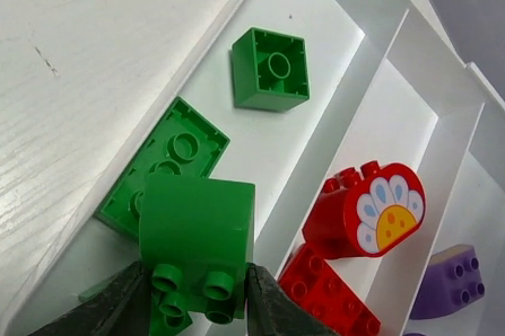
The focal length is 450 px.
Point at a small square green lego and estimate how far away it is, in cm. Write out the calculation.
Pixel: (267, 58)
Edges: (266, 30), (273, 110)
Apparent size = √((273 - 266)² + (110 - 30)²) = 80 px
Actual size ≈ 3.8 cm
Depth = focal length × actual size / apparent size = 450 × 3.8 / 80 = 21.4 cm
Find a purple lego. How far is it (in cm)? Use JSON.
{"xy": [451, 288], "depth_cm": 26.1}
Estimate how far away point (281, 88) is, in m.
0.221
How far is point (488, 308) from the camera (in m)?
0.304
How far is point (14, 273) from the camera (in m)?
0.171
